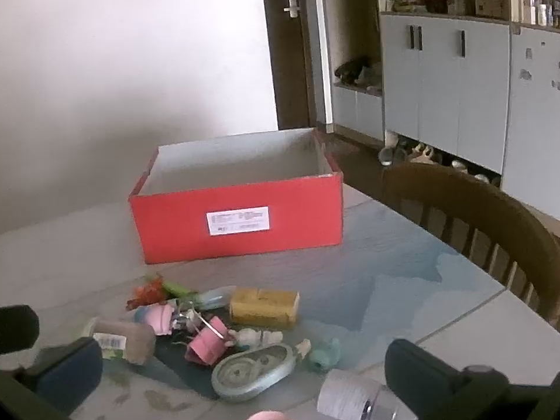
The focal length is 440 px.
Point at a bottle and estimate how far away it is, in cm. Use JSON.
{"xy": [357, 399], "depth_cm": 32.1}
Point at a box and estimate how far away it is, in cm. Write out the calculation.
Location: (270, 191)
Edge pixels: (130, 206), (341, 184)
Apparent size = √((341 - 130)² + (206 - 184)²) = 212 px
Physical size ≈ 27.0 cm
Distance = focal length · physical size / apparent size = 440 · 27.0 / 212 = 56.0 cm
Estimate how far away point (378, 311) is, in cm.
46.2
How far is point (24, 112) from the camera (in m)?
1.215
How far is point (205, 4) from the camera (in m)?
1.300
